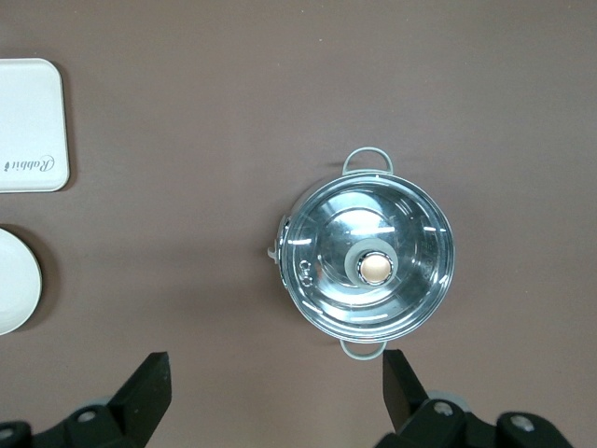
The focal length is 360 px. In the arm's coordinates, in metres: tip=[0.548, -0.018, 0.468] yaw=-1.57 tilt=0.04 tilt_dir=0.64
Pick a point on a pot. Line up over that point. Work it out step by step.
Pot: at (364, 249)
Spot straight below the gripper: (297, 244)
Error right in the picture ≈ 0.088 m
Error up in the picture ≈ 0.003 m
Picture right, in the arm's axes = (cos(yaw), sin(yaw)) = (cos(-1.57), sin(-1.57)) = (0.001, -1.000)
Picture up, in the arm's axes = (-sin(yaw), cos(yaw)) = (1.000, 0.001)
Move = error right × picture right + error up × picture up = 0.088 × (0.001, -1.000) + 0.003 × (1.000, 0.001) = (0.003, -0.088) m
Goal = tip + move = (0.548, -0.018) + (0.003, -0.088) = (0.551, -0.106) m
Length of the move = √(0.003² + (-0.088)²) = 0.088 m
Already lined up (within 0.02 m)? 0.088 ≥ 0.02, so no
